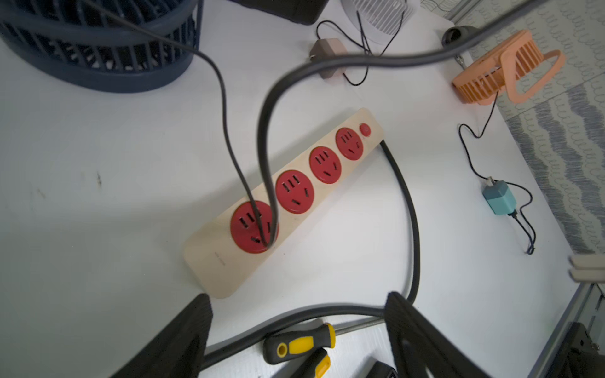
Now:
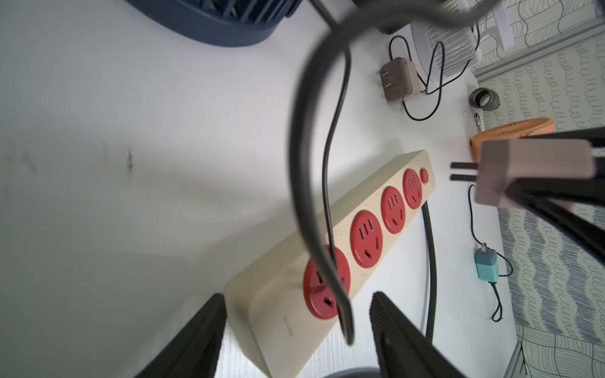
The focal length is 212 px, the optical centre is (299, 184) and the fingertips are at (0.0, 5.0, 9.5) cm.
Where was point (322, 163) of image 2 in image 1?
[260, 145]
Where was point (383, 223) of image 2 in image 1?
[313, 176]
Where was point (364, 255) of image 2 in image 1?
[292, 203]
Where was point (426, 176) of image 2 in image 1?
[367, 129]
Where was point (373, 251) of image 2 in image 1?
[303, 199]
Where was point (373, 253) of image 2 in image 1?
[302, 201]
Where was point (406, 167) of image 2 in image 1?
[340, 127]
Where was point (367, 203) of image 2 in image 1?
[292, 164]
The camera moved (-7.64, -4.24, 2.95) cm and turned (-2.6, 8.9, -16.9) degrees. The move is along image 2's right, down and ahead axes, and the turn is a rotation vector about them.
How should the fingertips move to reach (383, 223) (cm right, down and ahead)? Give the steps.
In image 1: (313, 176)
Lens distortion: small
Without the rotation = (313, 176) rotated by (2.6, -8.9, 16.9) degrees = (284, 166)
Parallax in x = 284 − 383 = -99 px
Pixels from centre = 284 − 299 = -15 px
Depth = (focal length × move right − pixels from centre × move ahead) ÷ parallax = (212 × (-7.64) − (-15) × 2.95) ÷ (-99) = (-1619.68 − (-44.25)) ÷ (-99) = -1575.43 ÷ (-99) = 15.9 cm
Right of the camera ≈ 6.3 cm
Down from the camera ≈ 2.7 cm
From the fingertips = (right, down, depth) − fingertips = (6.3, 2.7, 15.9) − (0.0, 5.0, 9.5) = (6.3, -2.3, 6.4) cm
If I closed now, would that point be between the fingertips? no
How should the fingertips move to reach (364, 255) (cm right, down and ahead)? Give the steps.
In image 1: (292, 203)
Lens distortion: small
Without the rotation = (292, 203) rotated by (2.6, -8.9, 16.9) degrees = (255, 186)
Parallax in x = 255 − 364 = -109 px
Pixels from centre = 255 − 299 = -44 px
Depth = (focal length × move right − pixels from centre × move ahead) ÷ parallax = (212 × (-7.64) − (-44) × 2.95) ÷ (-109) = (-1619.68 − (-129.8)) ÷ (-109) = -1489.88 ÷ (-109) = 13.7 cm
Right of the camera ≈ 4.2 cm
Down from the camera ≈ 4.3 cm
From the fingertips = (right, down, depth) − fingertips = (4.2, 4.3, 13.7) − (0.0, 5.0, 9.5) = (4.2, -0.7, 4.2) cm
If I closed now, would that point be between the fingertips? no
